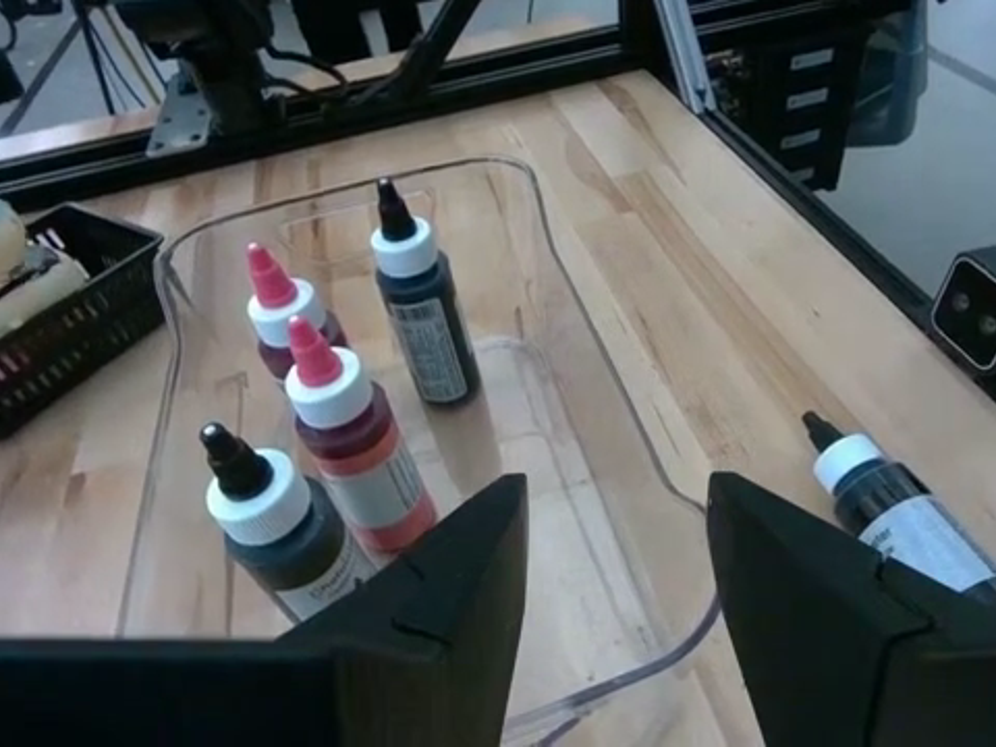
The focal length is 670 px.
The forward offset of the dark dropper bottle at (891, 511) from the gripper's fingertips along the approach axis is 12.3 cm.
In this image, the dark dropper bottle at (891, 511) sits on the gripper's right.
